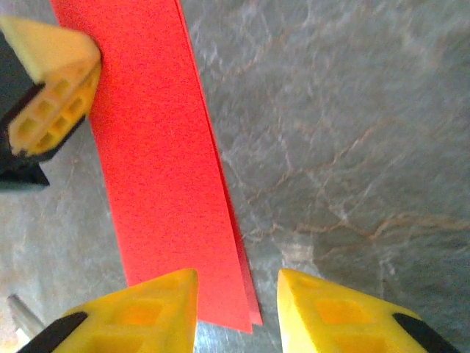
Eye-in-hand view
jaw tips to the red paper located at [172, 209] forward along the tool axis: 5.2 cm
the red paper located at [172, 209] offset from gripper (L/R): left by 3.3 cm
